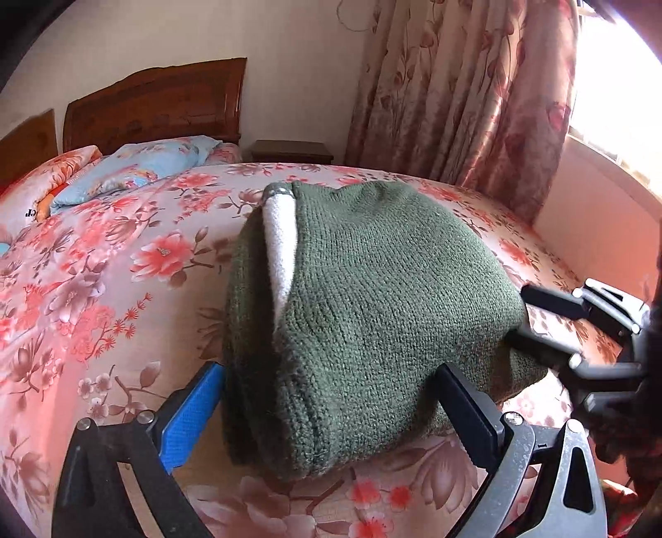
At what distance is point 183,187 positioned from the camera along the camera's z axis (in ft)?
1.132

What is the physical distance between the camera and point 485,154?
1.725 feet

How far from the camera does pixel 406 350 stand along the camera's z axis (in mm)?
107

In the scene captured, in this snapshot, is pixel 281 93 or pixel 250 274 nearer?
pixel 250 274

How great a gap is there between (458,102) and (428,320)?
808 mm

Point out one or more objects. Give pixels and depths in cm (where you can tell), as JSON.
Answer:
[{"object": "dark green knitted garment", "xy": [372, 315], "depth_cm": 11.4}, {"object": "bed", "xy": [104, 290]}, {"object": "white lining strip", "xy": [281, 244], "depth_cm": 14.9}]

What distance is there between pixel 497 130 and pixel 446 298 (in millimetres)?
693

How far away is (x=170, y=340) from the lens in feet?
0.521

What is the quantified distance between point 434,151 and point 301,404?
93.2 cm

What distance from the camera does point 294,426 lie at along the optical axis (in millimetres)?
71

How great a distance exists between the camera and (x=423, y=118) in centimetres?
73.9

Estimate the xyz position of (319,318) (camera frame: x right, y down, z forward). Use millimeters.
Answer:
(-4, 13, 108)

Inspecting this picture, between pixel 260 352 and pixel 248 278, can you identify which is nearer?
pixel 260 352

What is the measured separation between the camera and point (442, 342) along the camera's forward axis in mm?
113

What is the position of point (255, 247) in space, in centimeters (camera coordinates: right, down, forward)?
(-4.9, -2.8, 16.4)

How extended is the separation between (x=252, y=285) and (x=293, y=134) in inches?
68.21

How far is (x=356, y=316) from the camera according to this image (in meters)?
0.112

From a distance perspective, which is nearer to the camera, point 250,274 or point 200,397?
point 200,397
